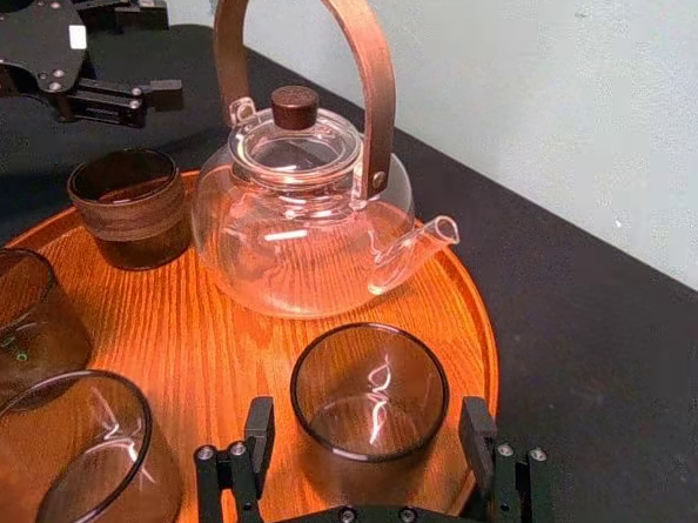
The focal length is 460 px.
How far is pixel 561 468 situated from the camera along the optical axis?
23.0 cm

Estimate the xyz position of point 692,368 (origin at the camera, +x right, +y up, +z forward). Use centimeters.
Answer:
(21.1, -6.6, 27.8)

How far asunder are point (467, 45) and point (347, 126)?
0.19 m

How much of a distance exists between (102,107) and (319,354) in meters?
0.21

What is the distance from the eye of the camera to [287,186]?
0.25m

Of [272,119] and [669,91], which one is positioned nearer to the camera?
[272,119]

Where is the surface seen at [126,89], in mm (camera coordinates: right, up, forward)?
(-135, 104, 282)

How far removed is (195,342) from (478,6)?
342 mm

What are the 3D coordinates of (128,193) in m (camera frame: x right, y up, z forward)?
(-0.164, 0.050, 0.344)

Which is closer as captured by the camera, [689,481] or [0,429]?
[0,429]

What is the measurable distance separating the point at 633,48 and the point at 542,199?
135 millimetres

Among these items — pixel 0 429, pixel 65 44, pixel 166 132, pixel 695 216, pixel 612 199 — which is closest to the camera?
pixel 0 429

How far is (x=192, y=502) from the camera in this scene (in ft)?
0.70

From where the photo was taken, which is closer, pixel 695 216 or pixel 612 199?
pixel 695 216

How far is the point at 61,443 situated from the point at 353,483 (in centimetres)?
13.9

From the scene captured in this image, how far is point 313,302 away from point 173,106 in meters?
0.16

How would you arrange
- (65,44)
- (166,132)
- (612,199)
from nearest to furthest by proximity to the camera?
1. (65,44)
2. (612,199)
3. (166,132)

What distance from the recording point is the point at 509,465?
0.15 meters

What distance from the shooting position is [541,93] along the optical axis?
1.215ft

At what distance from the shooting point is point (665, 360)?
0.28 metres

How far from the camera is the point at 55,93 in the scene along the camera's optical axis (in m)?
0.27

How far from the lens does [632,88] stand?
1.041ft

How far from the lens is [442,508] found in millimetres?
211
